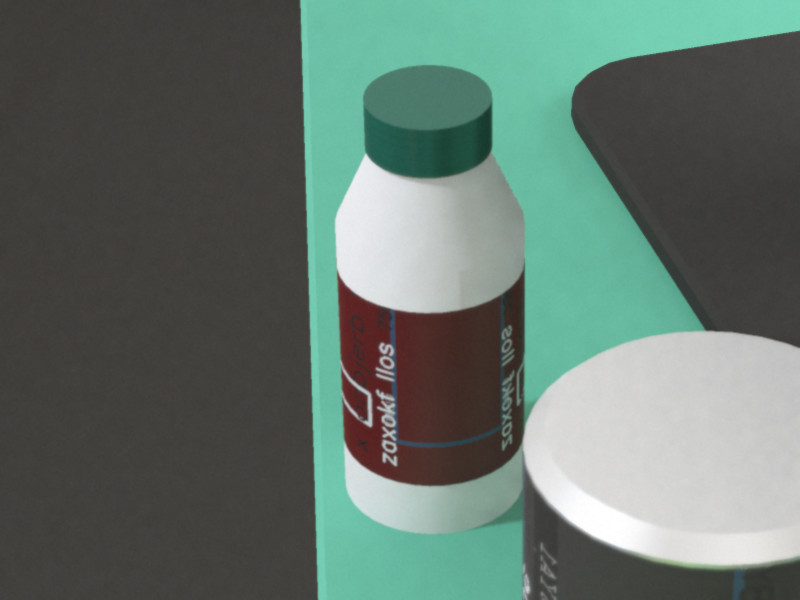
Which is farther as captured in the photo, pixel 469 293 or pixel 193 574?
pixel 193 574

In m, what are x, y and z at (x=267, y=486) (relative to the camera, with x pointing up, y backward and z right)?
(-0.132, -2.021, -0.094)

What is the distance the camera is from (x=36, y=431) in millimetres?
2080

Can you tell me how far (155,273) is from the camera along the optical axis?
2.250 meters

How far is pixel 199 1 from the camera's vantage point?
8.606 ft

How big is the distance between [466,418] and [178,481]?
1.356 meters

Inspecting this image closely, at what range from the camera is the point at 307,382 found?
6.968 feet

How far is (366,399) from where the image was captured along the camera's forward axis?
2.264 ft

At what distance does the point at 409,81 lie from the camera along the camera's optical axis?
667 mm

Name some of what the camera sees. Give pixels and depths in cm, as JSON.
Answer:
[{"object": "bottle", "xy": [431, 309], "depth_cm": 66.7}]

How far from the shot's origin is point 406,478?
27.42 inches

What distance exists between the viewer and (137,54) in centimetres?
254.3

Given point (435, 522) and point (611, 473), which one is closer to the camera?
point (611, 473)

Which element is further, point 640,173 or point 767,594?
point 640,173

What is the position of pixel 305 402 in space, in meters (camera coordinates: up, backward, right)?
(-0.076, -2.103, -0.070)

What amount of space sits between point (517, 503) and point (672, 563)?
7.34 inches

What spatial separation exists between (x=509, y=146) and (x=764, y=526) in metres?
0.341

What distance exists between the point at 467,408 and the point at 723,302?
0.112 metres
